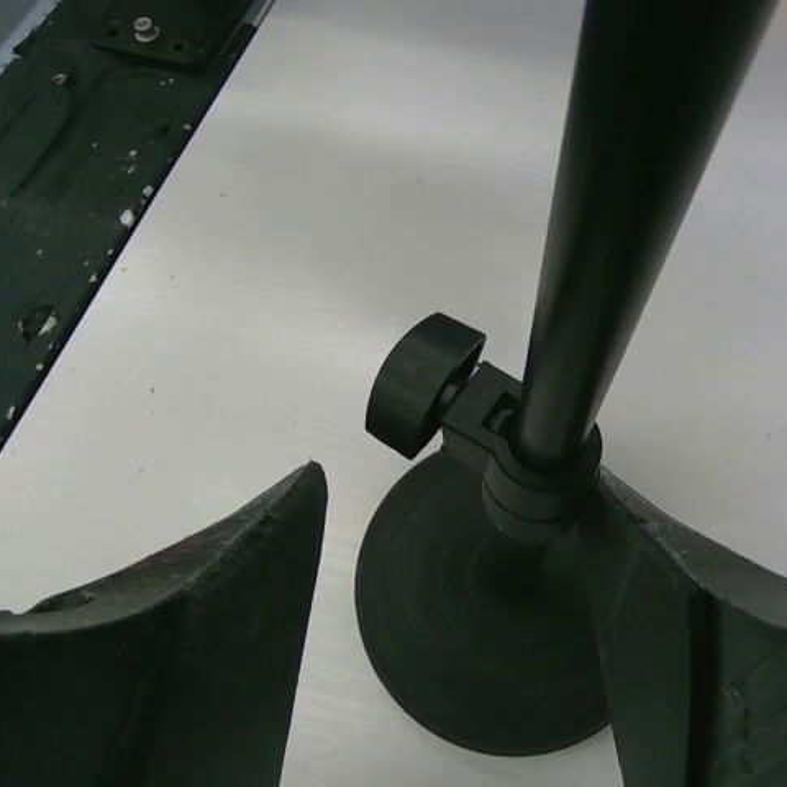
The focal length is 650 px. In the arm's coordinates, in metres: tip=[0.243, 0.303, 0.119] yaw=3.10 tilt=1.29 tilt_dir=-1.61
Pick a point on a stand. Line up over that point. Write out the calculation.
Stand: pixel (471, 594)
Where the gripper would land: (452, 486)
Gap right in the picture ~ 0.007 m
Gap up in the picture ~ -0.012 m
Picture right, in the arm's axes = (cos(yaw), sin(yaw)) = (cos(3.10), sin(3.10)) = (-0.999, 0.042)
Picture up, in the arm's axes = (-sin(yaw), cos(yaw)) = (-0.042, -0.999)
Move = gap right * picture right + gap up * picture up = 0.007 * (-0.999, 0.042) + (-0.012) * (-0.042, -0.999) = (-0.006, 0.012) m
New position = tip + move = (0.243, 0.303) + (-0.006, 0.012) = (0.237, 0.315) m
Length of the move = sqrt((-0.006)**2 + 0.012**2) = 0.013 m
Lined up before the move (within 0.02 m)? 0.013 < 0.02, so yes
